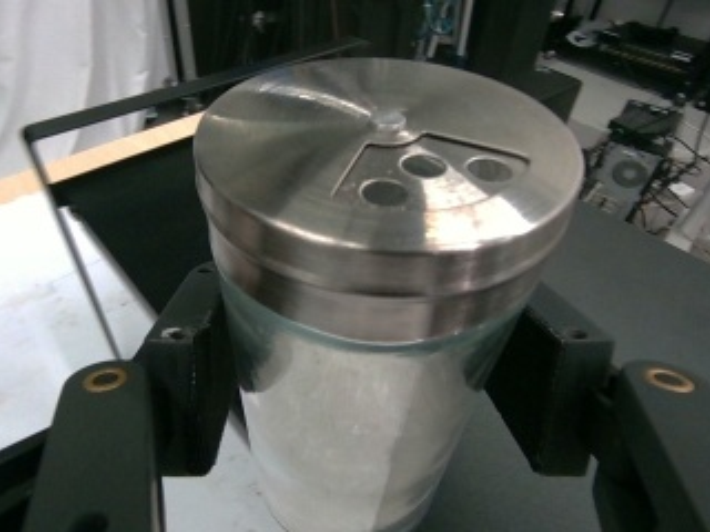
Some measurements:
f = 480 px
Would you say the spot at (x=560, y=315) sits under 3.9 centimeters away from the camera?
No.
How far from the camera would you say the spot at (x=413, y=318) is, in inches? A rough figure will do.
2 inches.
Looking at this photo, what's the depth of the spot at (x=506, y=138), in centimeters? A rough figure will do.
5 centimeters.
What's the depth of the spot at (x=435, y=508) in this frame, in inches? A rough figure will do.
5 inches.
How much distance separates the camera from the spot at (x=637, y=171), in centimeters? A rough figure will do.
139 centimeters.
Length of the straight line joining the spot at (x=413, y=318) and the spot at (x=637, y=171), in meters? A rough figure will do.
1.57 meters.
